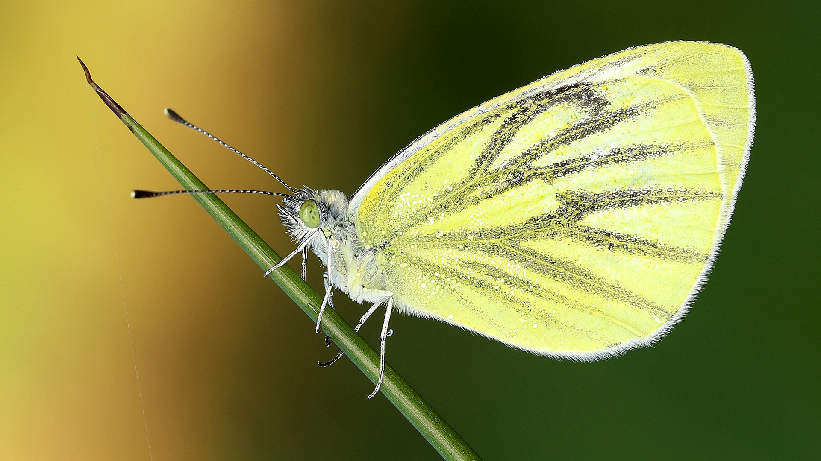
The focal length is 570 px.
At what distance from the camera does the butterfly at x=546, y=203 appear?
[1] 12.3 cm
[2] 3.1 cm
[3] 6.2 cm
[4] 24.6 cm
2

